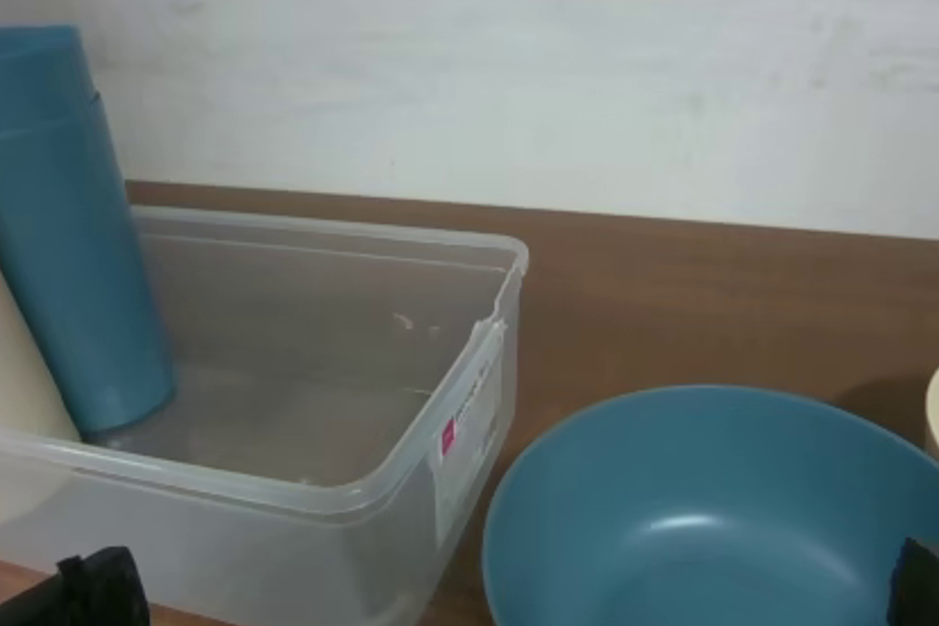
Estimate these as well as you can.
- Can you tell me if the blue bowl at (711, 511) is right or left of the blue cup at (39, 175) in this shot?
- Right.
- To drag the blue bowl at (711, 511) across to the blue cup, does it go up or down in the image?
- Up.
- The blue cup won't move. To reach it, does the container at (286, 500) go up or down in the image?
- Up.
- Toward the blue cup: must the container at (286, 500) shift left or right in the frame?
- Left.
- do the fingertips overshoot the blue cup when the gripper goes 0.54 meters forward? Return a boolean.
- True
